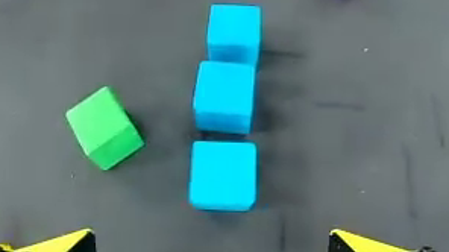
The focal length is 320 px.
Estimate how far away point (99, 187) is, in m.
0.18
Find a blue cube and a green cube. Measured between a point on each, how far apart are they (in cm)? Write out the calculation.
Blue cube: at (222, 164), depth ~ 15.1 cm
Green cube: at (100, 125), depth ~ 16.1 cm
Gap in the image plane ~ 6.7 cm
Depth gap = 16.1 - 15.1 = 1.0 cm
Total distance = sqrt(gap in the image plane**2 + depth gap**2) = sqrt(6.7**2 + 1.0**2) = 6.8 cm
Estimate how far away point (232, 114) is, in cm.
16.5
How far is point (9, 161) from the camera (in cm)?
18.5
